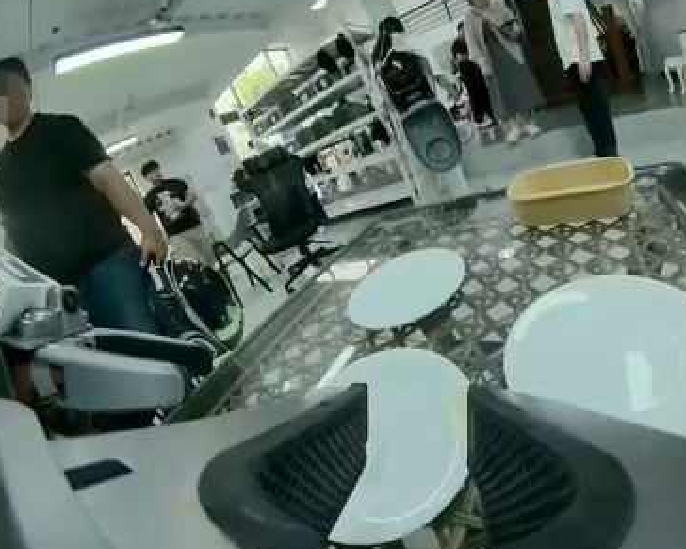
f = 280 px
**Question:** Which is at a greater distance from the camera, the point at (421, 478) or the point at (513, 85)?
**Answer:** the point at (513, 85)

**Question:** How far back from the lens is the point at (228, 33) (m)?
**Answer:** 2.74 metres

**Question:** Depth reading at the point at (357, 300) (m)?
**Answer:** 0.38 metres

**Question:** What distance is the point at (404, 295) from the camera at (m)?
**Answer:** 0.36 metres

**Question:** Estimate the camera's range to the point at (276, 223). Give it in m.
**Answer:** 2.48 metres

